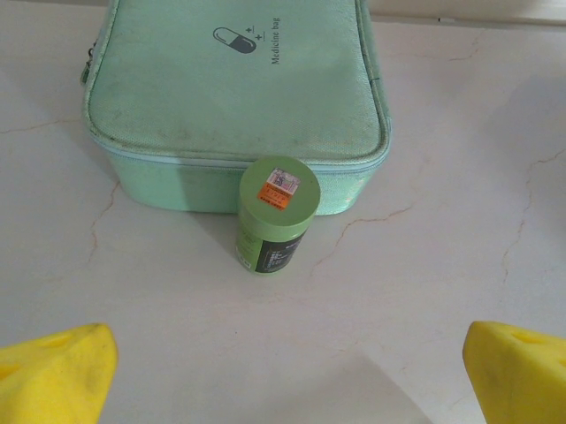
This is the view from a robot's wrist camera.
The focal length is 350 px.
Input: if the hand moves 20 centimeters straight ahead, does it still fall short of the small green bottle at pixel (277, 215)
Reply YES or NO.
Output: NO
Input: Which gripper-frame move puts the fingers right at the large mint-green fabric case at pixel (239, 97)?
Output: Looks like 3.5 centimeters to the left, 3.8 centimeters up and 19.2 centimeters forward.
